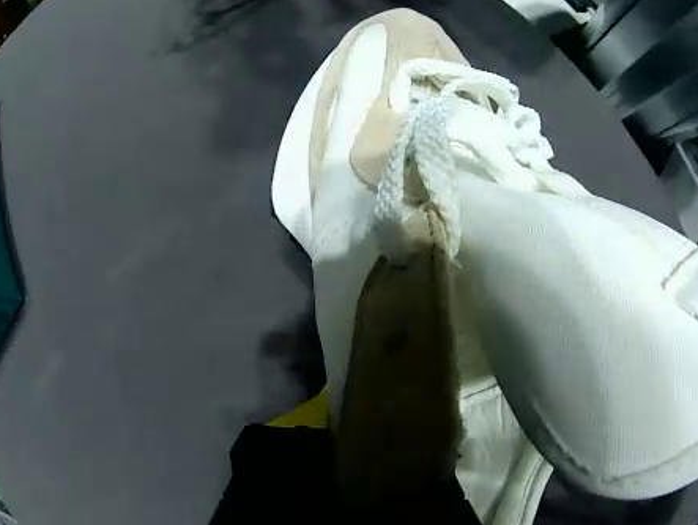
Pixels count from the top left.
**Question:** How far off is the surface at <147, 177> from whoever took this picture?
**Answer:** Approx. 23.2 cm

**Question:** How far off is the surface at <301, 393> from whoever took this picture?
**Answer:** Approx. 21.6 cm

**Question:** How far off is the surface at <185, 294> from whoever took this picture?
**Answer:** Approx. 22.2 cm

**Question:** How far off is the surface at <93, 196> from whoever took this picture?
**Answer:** Approx. 23.0 cm

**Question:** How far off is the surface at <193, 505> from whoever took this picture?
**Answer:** Approx. 20.0 cm

